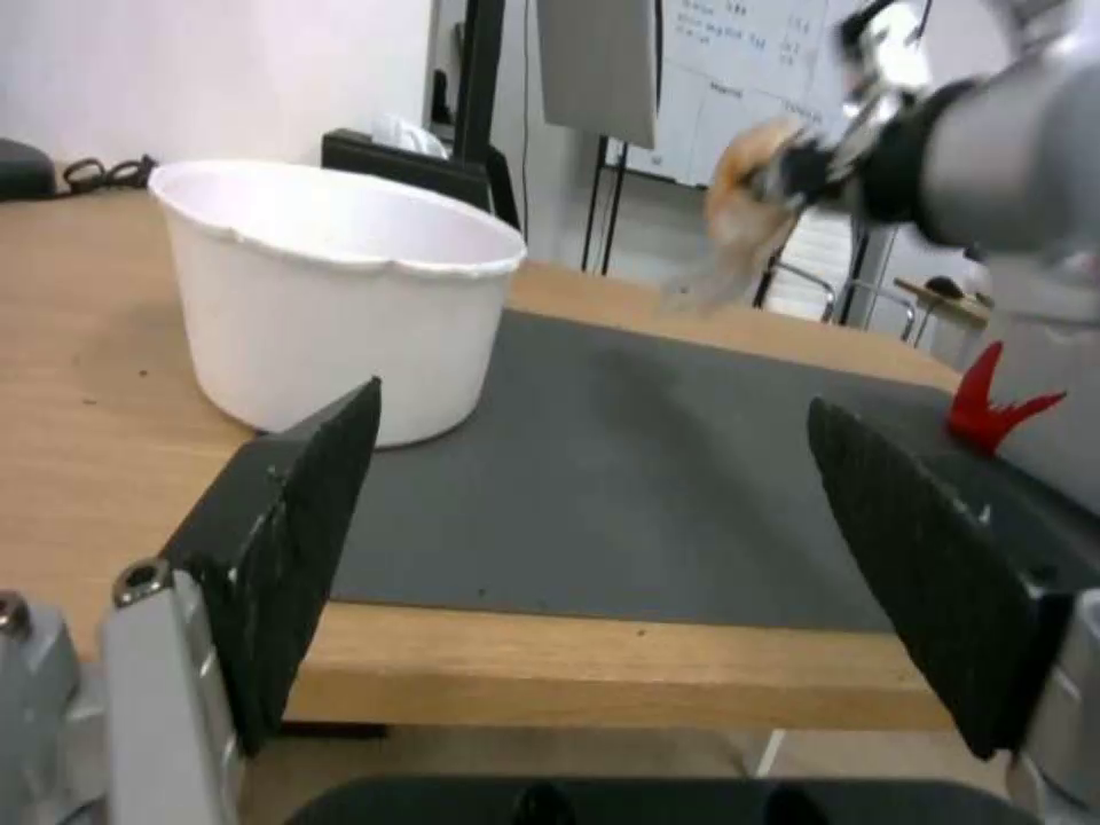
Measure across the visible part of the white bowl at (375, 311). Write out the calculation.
Real size ≈ 17.9 cm
Opposite edges: (178, 282), (498, 329)
Apparent size = √((498 − 178)² + (329 − 282)²) = 323 px
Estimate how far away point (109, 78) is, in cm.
67.6
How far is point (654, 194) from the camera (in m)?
3.055
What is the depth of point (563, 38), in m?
1.822
